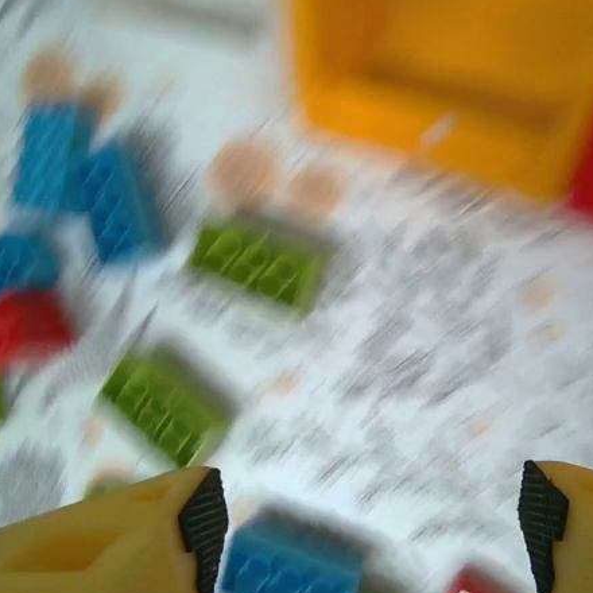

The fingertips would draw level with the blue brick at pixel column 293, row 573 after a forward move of 94 mm.
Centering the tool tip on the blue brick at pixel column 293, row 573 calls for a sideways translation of 34 mm left.
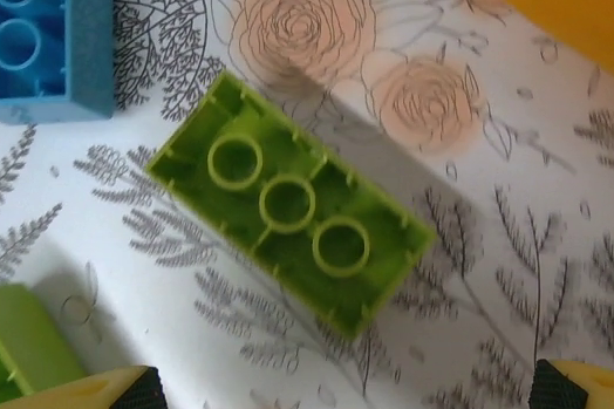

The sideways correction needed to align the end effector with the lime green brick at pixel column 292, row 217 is 13 mm left.
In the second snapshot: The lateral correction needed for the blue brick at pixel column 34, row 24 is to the left.
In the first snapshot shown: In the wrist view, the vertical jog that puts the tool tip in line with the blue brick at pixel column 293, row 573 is 150 mm down.
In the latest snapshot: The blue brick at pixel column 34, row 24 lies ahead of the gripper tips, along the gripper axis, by 55 mm.
